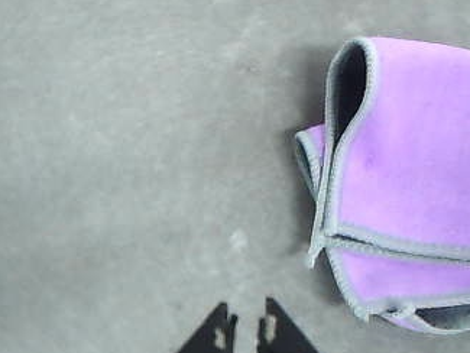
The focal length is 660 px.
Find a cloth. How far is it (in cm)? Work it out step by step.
Position in the image: (440, 235)
Edges: (388, 38), (457, 331)
Apparent span = √((457 − 388)² + (331 − 38)²) = 301 px
Physical span ≈ 14.8 cm
Distance = focal length × physical span / apparent span = 660 × 14.8 / 301 = 32.5 cm
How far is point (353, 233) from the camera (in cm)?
31.8
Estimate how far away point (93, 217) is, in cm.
31.9
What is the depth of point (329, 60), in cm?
37.3
